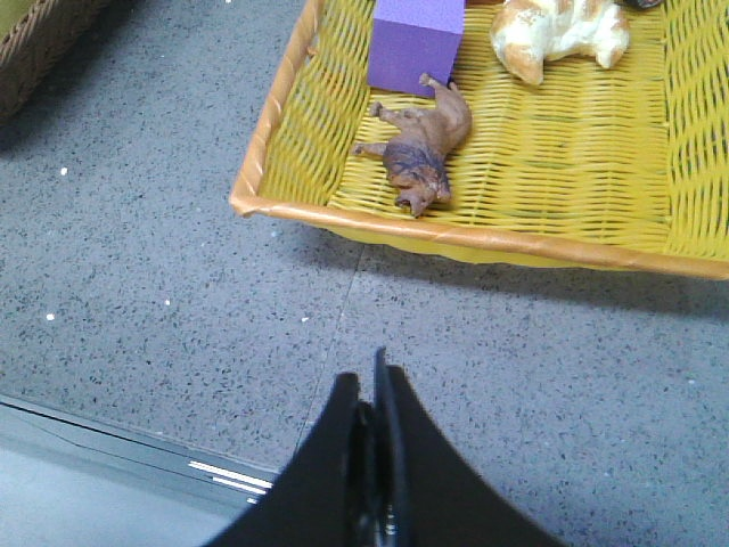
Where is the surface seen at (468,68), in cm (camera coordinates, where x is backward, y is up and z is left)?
(-43.3, 14.7, -8.3)

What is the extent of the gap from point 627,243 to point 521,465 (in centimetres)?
15.0

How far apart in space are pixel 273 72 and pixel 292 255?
0.176 metres

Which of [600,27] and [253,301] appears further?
[600,27]

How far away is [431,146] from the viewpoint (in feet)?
1.154

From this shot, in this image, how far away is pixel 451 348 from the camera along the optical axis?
327mm

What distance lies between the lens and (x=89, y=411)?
1.051 ft

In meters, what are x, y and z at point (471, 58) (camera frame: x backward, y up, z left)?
(-0.439, 0.157, -0.086)

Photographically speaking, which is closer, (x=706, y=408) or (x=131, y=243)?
(x=706, y=408)

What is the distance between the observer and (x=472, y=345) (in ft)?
1.074

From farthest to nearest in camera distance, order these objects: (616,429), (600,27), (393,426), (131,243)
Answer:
(600,27) > (131,243) > (616,429) > (393,426)

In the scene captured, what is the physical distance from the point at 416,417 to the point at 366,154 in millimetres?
309

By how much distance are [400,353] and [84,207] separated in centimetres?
24.4

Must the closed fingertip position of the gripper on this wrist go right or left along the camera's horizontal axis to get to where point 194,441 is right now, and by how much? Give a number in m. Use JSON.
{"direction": "left", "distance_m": 0.094}

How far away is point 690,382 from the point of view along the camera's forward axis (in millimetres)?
310

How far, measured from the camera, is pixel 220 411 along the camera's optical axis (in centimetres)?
31.6

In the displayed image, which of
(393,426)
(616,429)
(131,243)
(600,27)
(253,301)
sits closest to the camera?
(393,426)

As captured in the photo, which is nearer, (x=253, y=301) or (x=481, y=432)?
(x=481, y=432)

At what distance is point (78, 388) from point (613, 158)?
0.366 m

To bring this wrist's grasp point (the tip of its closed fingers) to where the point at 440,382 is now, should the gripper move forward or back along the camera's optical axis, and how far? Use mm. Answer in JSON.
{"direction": "forward", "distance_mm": 201}

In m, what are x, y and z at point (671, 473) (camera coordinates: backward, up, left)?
(-0.287, -0.108, -0.157)

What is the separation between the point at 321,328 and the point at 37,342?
0.174 metres

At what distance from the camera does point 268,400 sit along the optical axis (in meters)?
0.318

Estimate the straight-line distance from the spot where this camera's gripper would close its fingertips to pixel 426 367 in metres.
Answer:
0.211

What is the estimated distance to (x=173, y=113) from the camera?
0.438m

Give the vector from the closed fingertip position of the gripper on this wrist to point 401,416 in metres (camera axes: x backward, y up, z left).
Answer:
(0.025, 0.006, -0.004)

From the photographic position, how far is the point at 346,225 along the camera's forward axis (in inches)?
11.20
